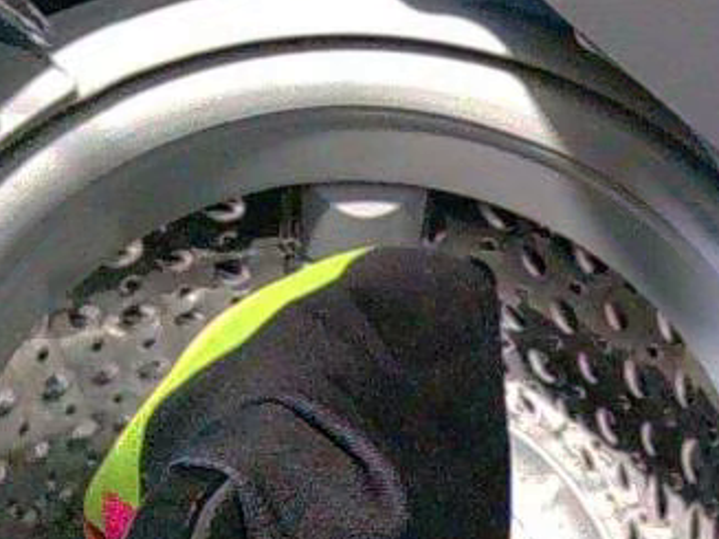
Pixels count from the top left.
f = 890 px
How far back from the lens is the garment at (361, 456)? Use a full sentence.
The range from the camera to the garment at (361, 456) is 11.6 cm.

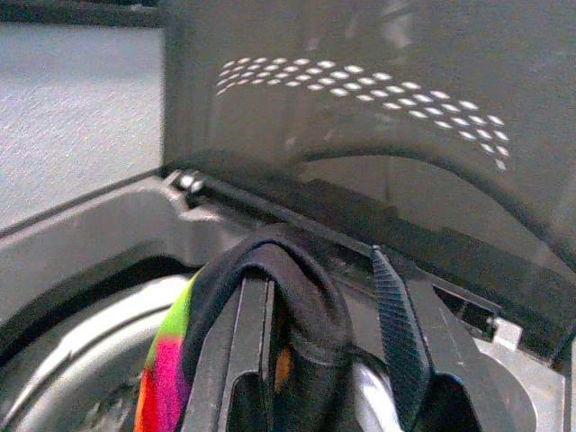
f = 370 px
How far back from the lens is the cloth at (270, 270)? Use a full sentence.
The range from the camera to the cloth at (270, 270) is 9.2 cm.

